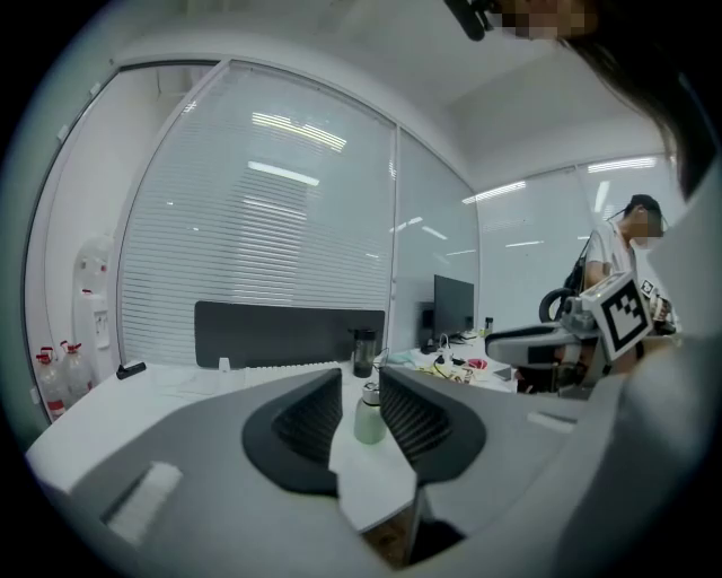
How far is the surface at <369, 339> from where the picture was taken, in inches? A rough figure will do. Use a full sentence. Relative to the camera, the surface at <369, 339> sits at a depth of 24 in.
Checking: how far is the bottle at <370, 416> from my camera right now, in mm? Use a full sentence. The bottle at <370, 416> has a depth from the camera of 289 mm.
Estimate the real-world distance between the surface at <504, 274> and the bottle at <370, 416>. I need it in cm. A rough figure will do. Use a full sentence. From the surface at <504, 274> to the bottle at <370, 416> it is 179 cm.
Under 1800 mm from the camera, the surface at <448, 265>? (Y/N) Y
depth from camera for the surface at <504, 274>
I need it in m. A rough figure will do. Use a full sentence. Along the camera's viewing axis, the surface at <504, 274> is 1.37 m out.
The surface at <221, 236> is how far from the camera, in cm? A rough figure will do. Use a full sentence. In camera coordinates, the surface at <221, 236> has a depth of 49 cm.
